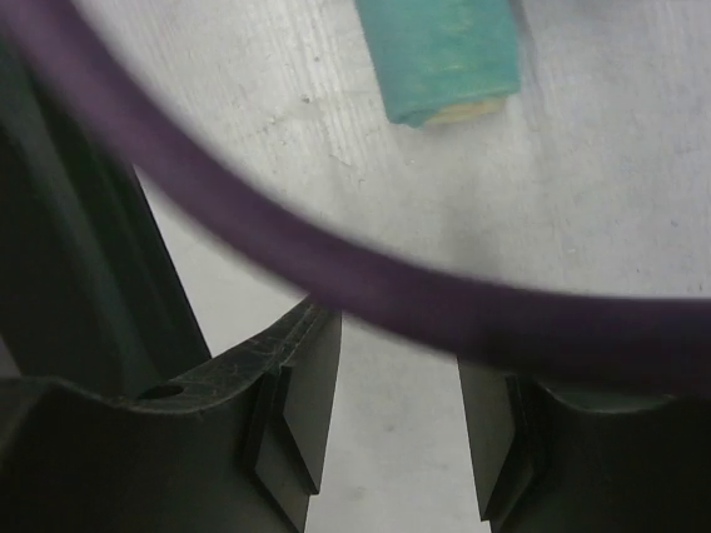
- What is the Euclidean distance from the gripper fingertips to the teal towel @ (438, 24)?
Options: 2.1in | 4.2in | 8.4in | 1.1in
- 4.2in
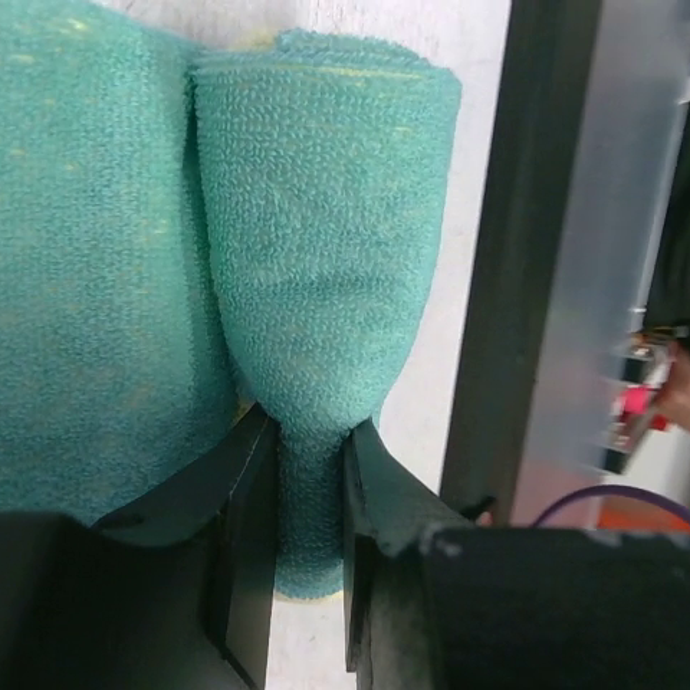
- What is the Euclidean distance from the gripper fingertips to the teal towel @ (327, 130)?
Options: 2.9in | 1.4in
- 2.9in
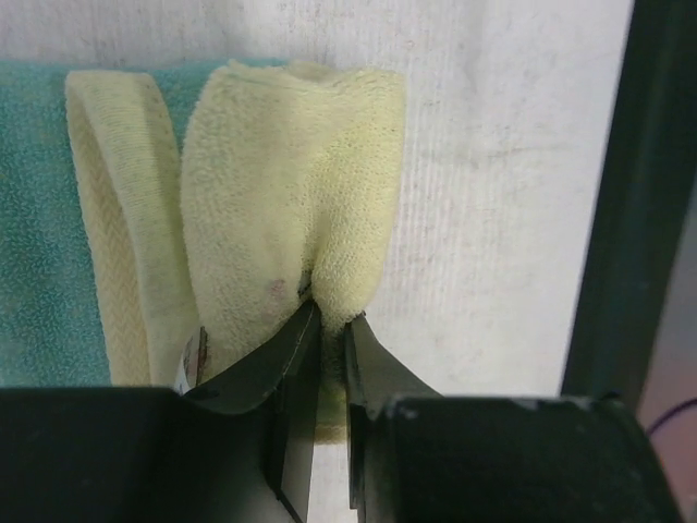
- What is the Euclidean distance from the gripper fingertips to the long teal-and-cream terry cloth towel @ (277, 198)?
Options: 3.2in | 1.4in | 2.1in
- 2.1in
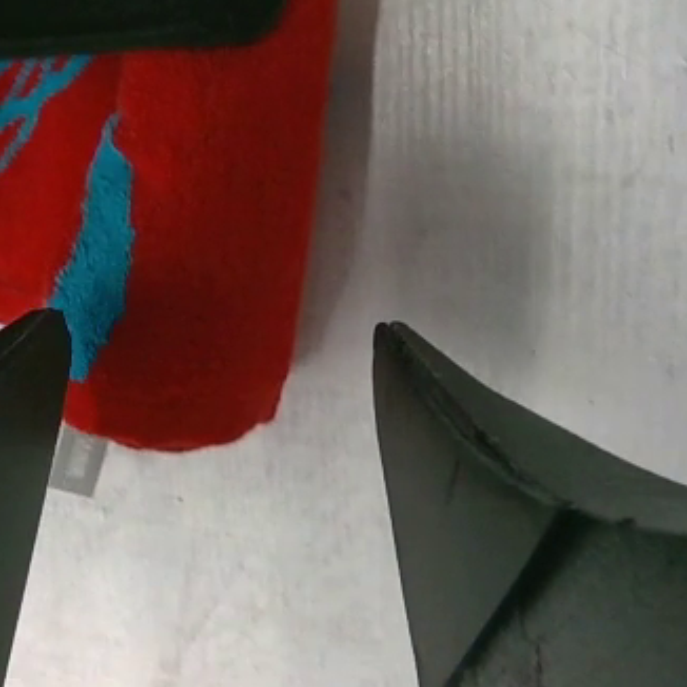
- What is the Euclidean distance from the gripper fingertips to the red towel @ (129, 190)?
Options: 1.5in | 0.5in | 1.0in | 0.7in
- 1.5in
